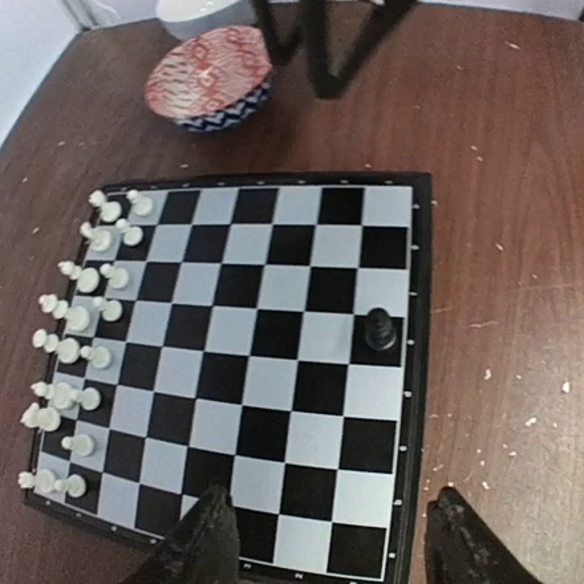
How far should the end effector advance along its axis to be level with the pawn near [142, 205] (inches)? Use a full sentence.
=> Projected onto the approach axis, the distance from the fingertips to the pawn near [142, 205] comes to 10.5 inches.
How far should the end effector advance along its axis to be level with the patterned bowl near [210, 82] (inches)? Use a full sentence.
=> Projected onto the approach axis, the distance from the fingertips to the patterned bowl near [210, 82] comes to 14.4 inches.
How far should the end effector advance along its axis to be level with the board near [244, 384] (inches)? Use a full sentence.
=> Projected onto the approach axis, the distance from the fingertips to the board near [244, 384] comes to 6.1 inches.
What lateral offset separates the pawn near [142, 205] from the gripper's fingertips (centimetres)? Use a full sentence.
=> In the left-right direction, the pawn near [142, 205] is displaced from the claw by 15.2 centimetres left.
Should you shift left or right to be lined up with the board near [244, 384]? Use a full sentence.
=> Horizontally, the board near [244, 384] is offset from the gripper to the left.
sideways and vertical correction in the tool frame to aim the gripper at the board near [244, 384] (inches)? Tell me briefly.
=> You'd move 2.1 inches left and 3.3 inches down.
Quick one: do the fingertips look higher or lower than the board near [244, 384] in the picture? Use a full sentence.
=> The fingertips are lower in the picture.
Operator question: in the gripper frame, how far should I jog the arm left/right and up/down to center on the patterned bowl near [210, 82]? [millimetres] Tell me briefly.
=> It's 116 millimetres left and 96 millimetres up.
